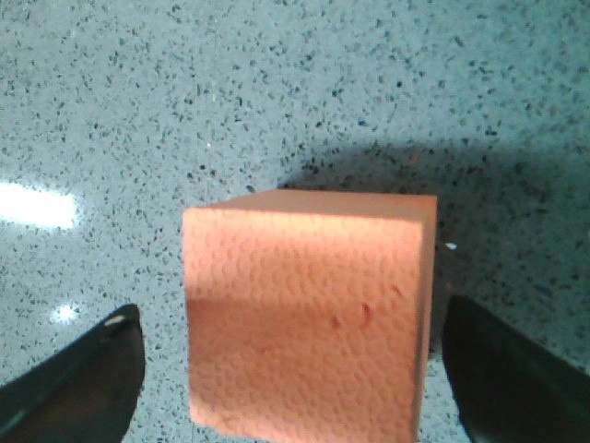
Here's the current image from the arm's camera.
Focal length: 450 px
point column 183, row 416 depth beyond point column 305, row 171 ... 3.2 centimeters
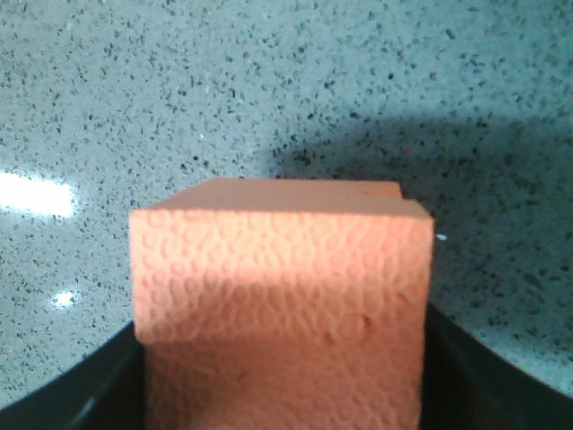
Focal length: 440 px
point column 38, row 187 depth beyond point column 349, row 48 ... 5.6 centimeters
